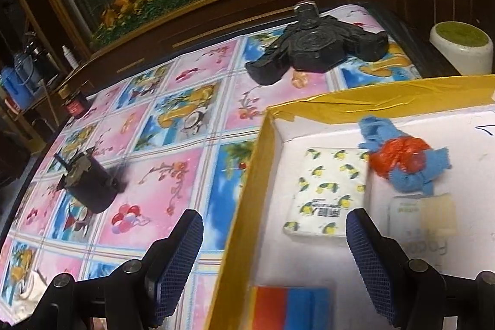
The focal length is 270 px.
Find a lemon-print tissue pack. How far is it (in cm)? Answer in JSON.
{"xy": [325, 194], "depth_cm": 17.8}
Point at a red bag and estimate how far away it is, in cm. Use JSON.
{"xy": [403, 160], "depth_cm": 16.9}
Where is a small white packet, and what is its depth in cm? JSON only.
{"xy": [416, 219], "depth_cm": 14.6}
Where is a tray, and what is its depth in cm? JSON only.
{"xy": [226, 272], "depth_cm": 15.3}
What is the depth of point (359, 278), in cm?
15.3
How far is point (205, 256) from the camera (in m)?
0.203
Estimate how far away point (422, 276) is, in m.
0.065
